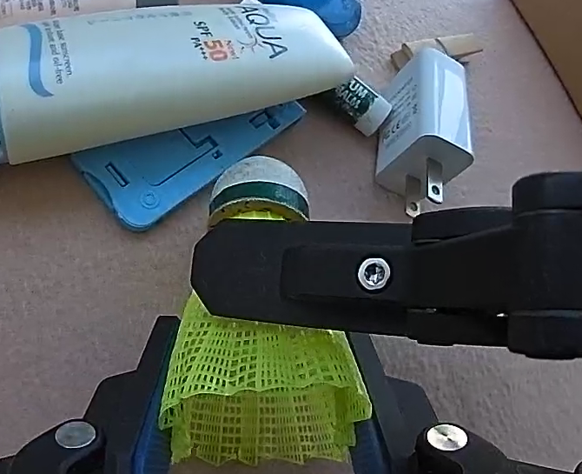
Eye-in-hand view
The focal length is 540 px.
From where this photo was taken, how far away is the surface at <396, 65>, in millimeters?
Around 230 mm.

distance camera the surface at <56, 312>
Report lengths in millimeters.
Around 130 mm.

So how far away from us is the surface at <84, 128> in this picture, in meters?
Around 0.128 m.

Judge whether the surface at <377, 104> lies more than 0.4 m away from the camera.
No.

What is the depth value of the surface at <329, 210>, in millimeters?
Around 182 mm.

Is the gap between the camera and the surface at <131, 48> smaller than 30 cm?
Yes.

